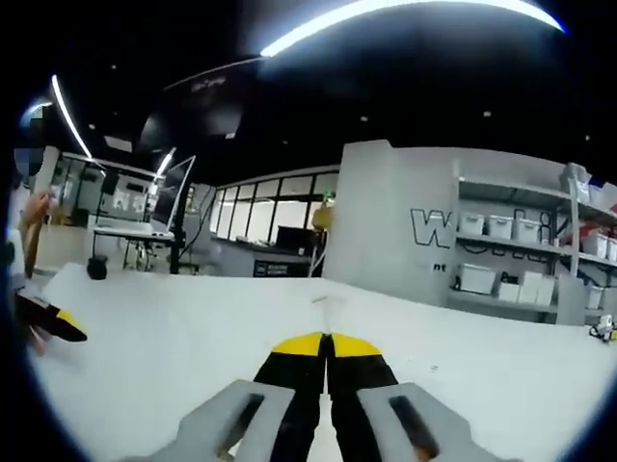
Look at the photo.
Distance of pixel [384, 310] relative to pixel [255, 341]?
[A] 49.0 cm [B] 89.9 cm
A
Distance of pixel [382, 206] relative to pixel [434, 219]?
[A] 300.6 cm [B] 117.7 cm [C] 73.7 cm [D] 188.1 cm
C
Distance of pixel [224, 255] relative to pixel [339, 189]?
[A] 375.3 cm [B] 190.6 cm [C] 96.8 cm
B
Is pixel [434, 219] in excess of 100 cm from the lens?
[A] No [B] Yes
B
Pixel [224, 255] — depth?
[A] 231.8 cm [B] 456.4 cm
A
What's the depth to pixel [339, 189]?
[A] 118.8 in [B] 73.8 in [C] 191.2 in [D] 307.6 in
A
